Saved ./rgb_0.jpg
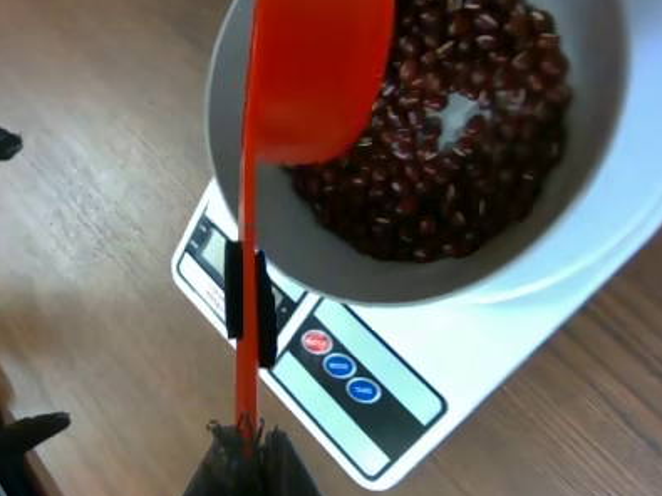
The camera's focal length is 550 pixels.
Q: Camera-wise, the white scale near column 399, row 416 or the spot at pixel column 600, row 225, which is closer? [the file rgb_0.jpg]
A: Measured from the camera, the closer of the white scale near column 399, row 416 and the spot at pixel column 600, row 225 is the spot at pixel column 600, row 225.
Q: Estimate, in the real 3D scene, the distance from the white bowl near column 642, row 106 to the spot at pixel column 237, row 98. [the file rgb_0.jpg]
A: The real-world distance between the white bowl near column 642, row 106 and the spot at pixel column 237, row 98 is approximately 4.9 inches.
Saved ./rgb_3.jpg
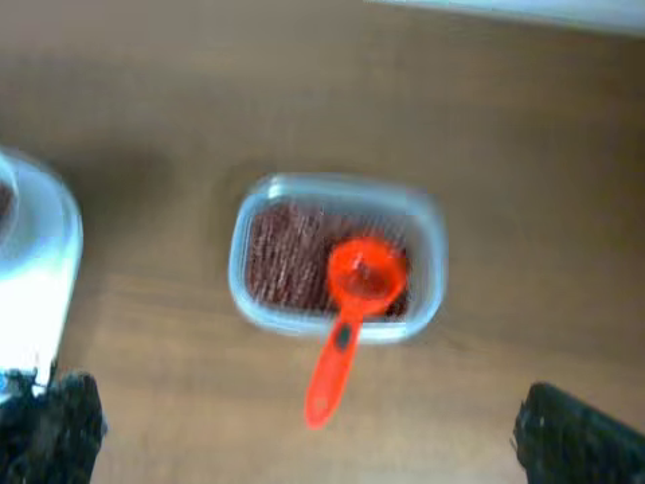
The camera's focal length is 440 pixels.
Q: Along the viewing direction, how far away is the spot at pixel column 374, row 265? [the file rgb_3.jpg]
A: The camera sees the spot at pixel column 374, row 265 at a depth of 14.4 inches.
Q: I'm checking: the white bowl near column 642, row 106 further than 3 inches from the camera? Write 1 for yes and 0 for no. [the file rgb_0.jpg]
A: 1
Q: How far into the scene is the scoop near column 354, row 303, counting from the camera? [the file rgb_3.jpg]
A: The range from the camera to the scoop near column 354, row 303 is 13.3 inches.
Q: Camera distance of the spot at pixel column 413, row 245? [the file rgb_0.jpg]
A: Measured from the camera, the spot at pixel column 413, row 245 is 7.6 inches away.
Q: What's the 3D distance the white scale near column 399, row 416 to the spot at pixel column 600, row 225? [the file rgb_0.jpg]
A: The white scale near column 399, row 416 and the spot at pixel column 600, row 225 sit about 4.1 inches from each other.
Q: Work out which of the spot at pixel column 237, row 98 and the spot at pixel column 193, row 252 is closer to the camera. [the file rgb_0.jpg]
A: For the spot at pixel column 237, row 98 versus the spot at pixel column 193, row 252, closer to the camera is the spot at pixel column 237, row 98.
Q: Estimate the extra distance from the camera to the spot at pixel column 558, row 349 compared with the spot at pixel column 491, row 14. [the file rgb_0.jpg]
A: The spot at pixel column 558, row 349 is farther from the camera than the spot at pixel column 491, row 14 by 1.6 inches.
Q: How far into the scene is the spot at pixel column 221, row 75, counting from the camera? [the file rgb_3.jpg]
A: From the lens, the spot at pixel column 221, row 75 is about 18.7 inches away.
